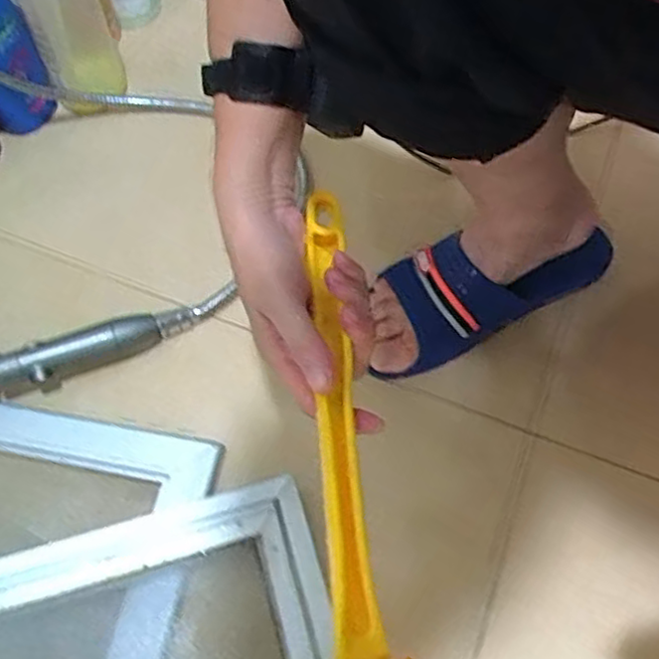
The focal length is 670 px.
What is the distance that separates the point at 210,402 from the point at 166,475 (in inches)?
3.23

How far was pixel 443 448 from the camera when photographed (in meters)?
0.572

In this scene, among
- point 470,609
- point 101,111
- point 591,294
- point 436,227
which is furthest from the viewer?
point 101,111

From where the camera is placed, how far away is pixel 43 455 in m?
0.571

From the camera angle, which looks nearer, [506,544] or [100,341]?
[506,544]

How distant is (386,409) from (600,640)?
222 mm

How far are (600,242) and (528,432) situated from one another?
182 millimetres

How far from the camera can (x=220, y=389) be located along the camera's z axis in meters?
0.622

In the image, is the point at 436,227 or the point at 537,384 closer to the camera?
the point at 537,384

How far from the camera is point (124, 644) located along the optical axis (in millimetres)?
492

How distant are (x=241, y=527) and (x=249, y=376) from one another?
0.491ft

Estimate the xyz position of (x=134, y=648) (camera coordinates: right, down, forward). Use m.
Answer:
(-0.140, 0.228, 0.491)

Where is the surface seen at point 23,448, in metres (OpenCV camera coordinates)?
(-0.265, 0.103, 0.575)

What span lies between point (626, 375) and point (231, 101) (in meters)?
0.427

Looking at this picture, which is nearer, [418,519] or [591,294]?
[418,519]

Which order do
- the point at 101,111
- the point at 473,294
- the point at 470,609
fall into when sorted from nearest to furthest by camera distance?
the point at 470,609 → the point at 473,294 → the point at 101,111

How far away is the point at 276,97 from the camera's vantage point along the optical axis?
415mm

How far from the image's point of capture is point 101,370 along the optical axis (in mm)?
606

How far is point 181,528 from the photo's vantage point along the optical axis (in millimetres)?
524

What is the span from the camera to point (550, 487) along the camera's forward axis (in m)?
0.566

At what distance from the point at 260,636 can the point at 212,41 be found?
0.411m

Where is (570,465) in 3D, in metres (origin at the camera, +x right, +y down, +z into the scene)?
(0.196, 0.110, 0.576)

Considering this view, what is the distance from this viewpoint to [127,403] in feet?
1.977
